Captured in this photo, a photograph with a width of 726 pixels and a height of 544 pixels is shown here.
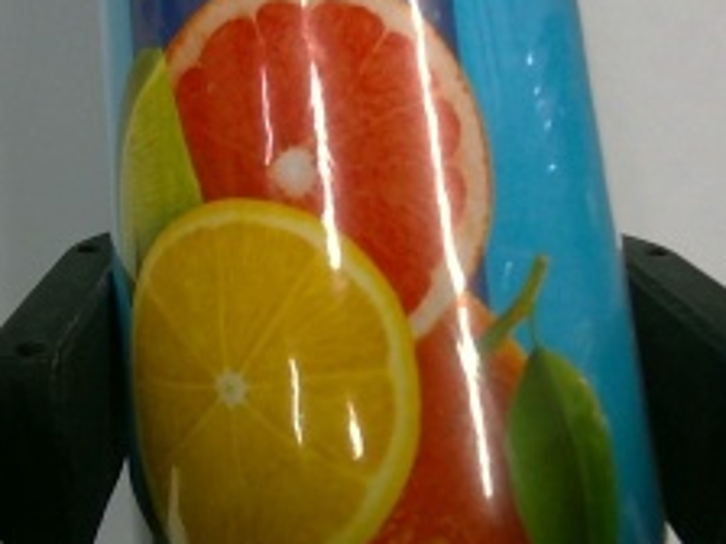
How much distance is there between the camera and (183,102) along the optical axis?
0.232 feet

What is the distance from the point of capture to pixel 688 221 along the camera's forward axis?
28.8cm

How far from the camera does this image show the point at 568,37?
0.252ft

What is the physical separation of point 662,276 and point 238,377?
0.168 feet

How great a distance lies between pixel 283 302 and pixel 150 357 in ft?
0.054

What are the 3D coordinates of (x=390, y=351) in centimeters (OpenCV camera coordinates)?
(0.2, 0.7, 6.7)

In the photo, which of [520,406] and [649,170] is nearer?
[520,406]

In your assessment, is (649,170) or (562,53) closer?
(562,53)

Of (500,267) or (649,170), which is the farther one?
(649,170)

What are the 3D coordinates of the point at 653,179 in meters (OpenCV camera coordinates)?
(0.112, -0.036, 0.282)

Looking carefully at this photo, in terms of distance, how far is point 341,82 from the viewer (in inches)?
2.70

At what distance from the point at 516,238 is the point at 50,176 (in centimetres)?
16.0

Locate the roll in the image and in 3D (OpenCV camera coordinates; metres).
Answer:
(345, 247), at (-0.002, -0.002, 0.067)

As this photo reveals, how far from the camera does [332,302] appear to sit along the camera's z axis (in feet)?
0.219

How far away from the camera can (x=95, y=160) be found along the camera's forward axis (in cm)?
19.6

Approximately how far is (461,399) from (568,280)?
0.016m

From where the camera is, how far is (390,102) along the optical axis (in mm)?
69

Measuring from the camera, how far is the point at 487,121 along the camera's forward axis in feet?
0.232
